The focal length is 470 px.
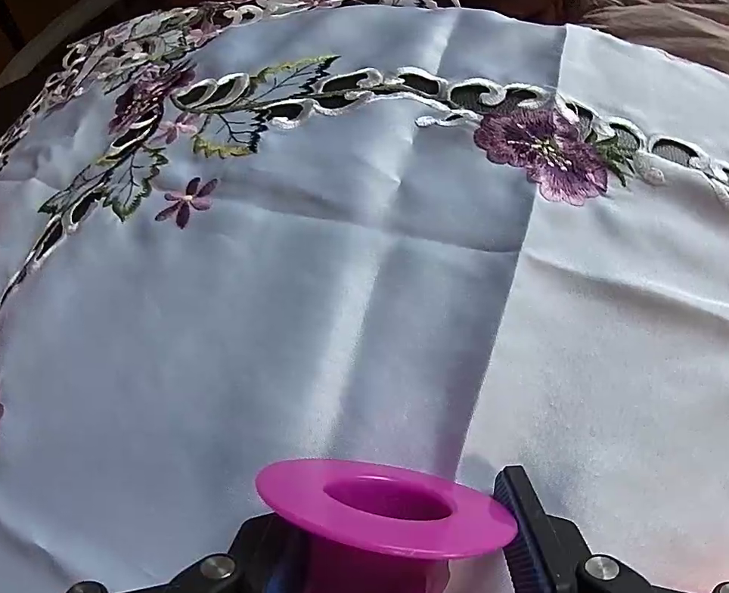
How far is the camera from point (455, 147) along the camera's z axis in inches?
7.18

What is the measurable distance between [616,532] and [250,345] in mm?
123

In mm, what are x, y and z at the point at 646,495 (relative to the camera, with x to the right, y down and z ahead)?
(79, 54, 104)

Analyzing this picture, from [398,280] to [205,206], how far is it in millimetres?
88

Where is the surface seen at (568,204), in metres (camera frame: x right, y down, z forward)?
(0.075, -0.036, 0.161)

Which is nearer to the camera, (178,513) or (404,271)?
(178,513)

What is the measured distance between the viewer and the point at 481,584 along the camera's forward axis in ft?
0.326

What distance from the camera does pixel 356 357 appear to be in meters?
0.139

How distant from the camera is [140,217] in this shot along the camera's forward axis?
0.603 feet

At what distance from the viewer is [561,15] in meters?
0.370

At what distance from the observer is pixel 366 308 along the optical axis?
147mm

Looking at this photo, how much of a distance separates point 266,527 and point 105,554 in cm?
7.4

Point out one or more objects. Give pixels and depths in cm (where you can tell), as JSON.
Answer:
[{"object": "embroidered cloth", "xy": [336, 282], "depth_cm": 15.4}, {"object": "magenta plastic flanged cup", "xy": [385, 554]}]

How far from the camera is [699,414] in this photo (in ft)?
0.372

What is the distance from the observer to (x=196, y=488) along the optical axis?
0.400ft

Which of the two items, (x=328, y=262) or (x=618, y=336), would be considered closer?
(x=618, y=336)

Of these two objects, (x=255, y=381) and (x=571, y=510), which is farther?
(x=255, y=381)

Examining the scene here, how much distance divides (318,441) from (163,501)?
5.2 cm
